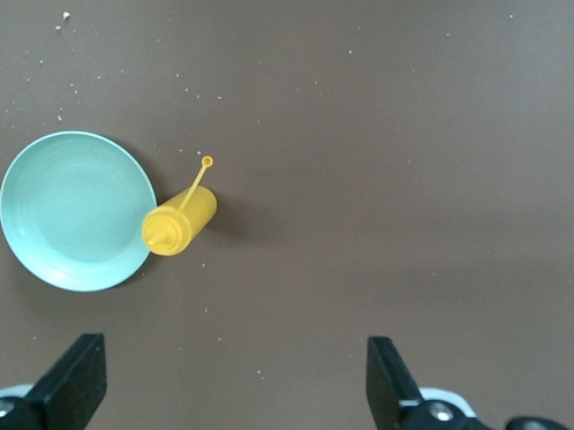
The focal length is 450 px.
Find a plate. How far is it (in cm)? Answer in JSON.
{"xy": [76, 198], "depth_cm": 55.8}
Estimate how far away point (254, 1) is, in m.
0.519
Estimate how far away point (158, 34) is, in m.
0.529
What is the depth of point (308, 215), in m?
0.549
